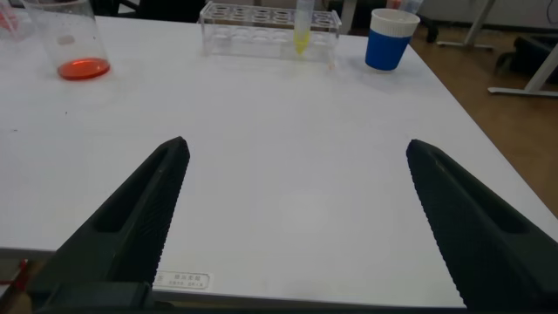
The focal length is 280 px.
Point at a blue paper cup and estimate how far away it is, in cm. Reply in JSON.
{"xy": [394, 23], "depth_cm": 43.9}
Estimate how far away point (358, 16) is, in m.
2.855
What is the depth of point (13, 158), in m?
0.300
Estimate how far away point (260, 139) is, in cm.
35.1
